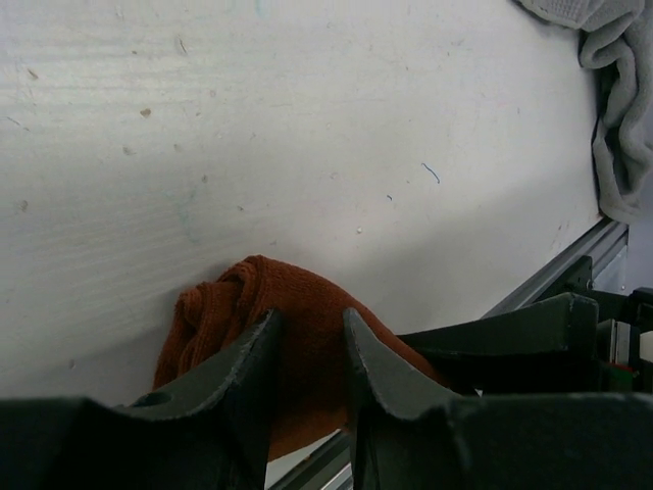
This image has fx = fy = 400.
Which of the grey towel at (615, 48) and the brown cloth at (216, 310) sits nearer to my fingertips? Reply in plain English.
Answer:
The brown cloth — that one's closer.
